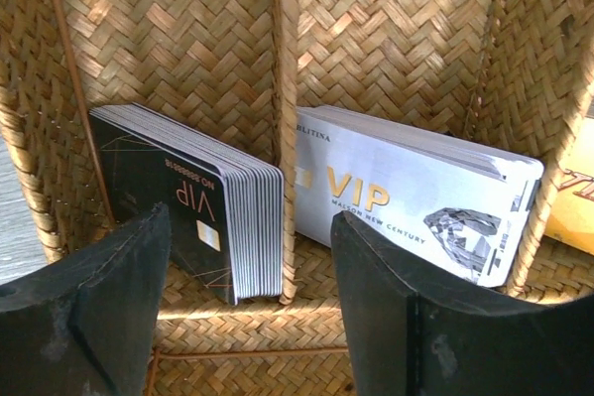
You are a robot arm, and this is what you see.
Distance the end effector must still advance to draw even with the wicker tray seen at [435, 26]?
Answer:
Something like 0.071 metres.
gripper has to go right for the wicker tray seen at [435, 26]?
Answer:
yes
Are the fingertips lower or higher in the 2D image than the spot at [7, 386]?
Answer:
In the 2D image, the fingertips appear higher than the spot at [7, 386].
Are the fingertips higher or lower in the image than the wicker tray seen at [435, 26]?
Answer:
In the image, the fingertips appear lower than the wicker tray seen at [435, 26].
